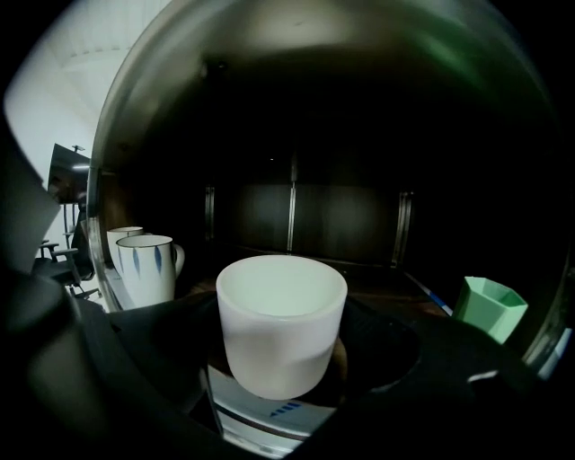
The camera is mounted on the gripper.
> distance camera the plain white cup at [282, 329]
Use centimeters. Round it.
I'd estimate 5 cm.
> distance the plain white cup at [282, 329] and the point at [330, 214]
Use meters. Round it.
Approximately 0.40 m.
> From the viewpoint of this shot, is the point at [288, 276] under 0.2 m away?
Yes
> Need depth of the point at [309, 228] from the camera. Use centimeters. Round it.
The camera is 43 cm from the point at [309, 228].
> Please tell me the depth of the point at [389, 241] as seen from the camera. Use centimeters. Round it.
37 cm, roughly.
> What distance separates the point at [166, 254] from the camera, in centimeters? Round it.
13 cm, roughly.
